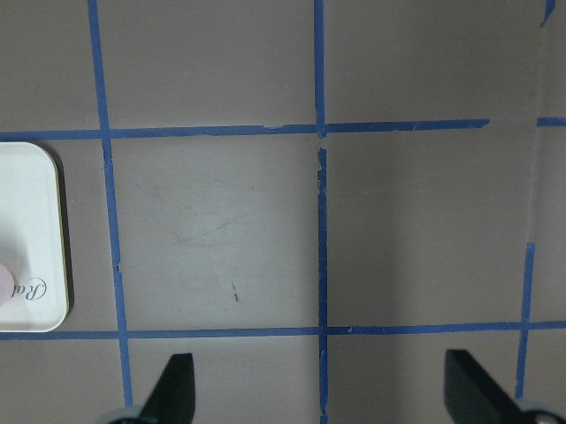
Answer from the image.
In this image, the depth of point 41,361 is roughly 50.4 cm.
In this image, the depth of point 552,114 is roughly 45.1 cm.
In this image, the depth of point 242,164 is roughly 46.2 cm.
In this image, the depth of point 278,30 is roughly 43.8 cm.
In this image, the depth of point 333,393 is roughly 50.9 cm.
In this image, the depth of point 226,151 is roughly 46.0 cm.
